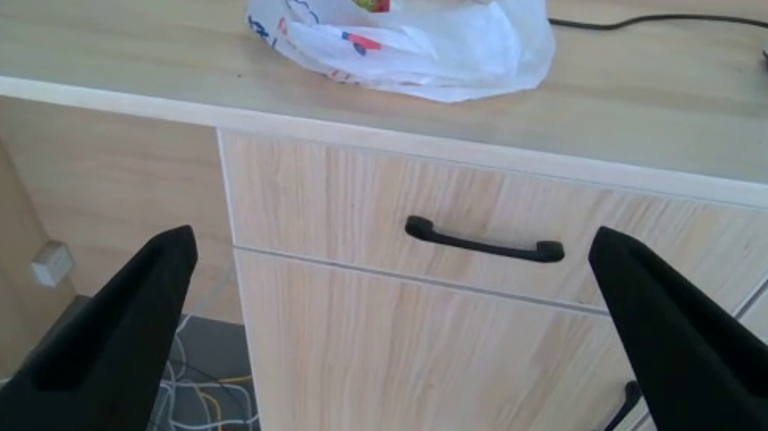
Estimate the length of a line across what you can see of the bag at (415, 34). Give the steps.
True span ≈ 24.3 cm
Opposite edges: (260, 34), (551, 34)
Span in the image = 551 − 260 = 291 px
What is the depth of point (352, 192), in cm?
42.7
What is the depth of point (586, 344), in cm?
49.8
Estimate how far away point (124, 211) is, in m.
1.156
